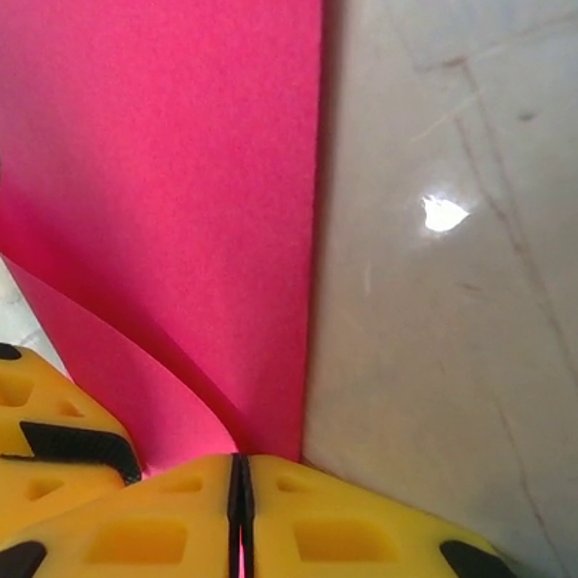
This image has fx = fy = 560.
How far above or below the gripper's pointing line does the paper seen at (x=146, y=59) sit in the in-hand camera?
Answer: 6.5cm up
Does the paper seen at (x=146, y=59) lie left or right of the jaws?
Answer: left
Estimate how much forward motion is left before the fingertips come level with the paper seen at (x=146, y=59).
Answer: 0.6cm
